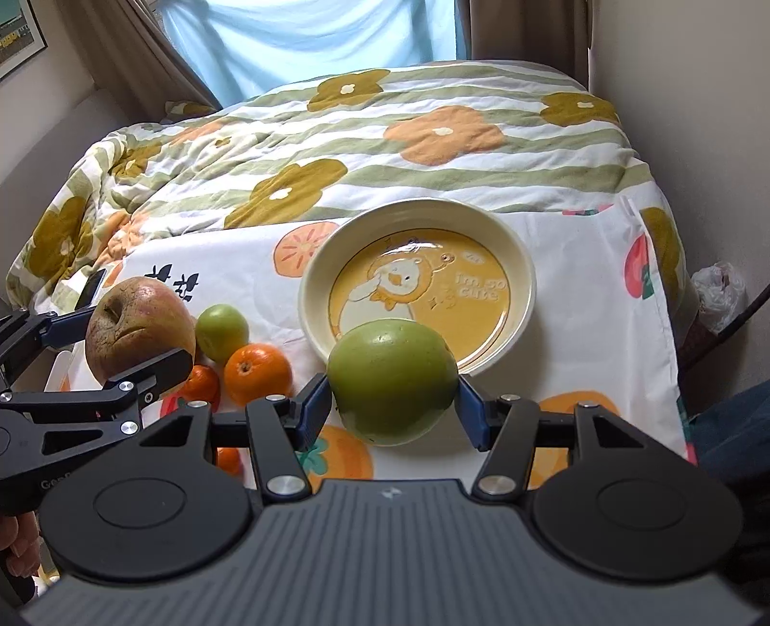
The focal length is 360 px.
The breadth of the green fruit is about 0.047 m.
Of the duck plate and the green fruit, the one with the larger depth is the duck plate.
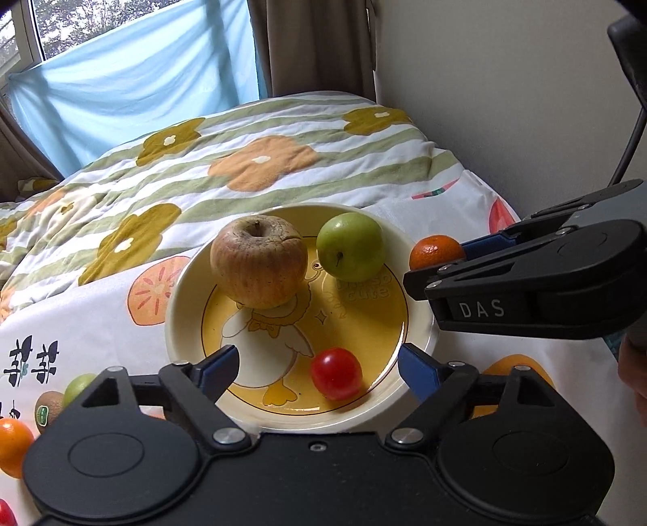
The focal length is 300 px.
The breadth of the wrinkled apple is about 0.070 m.
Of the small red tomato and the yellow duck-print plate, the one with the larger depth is the yellow duck-print plate.
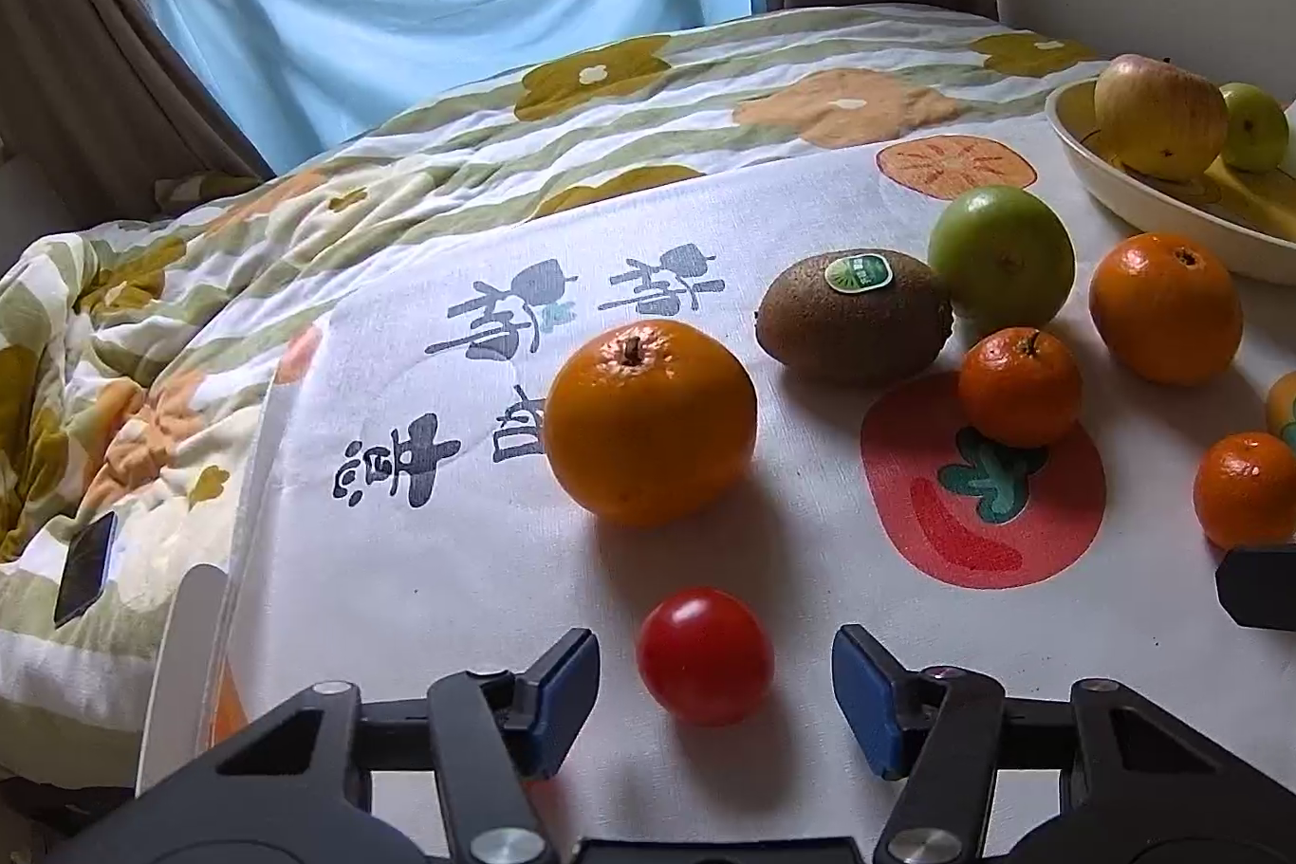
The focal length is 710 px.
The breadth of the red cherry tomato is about 0.028 m.
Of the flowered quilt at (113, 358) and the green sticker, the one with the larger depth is the flowered quilt.
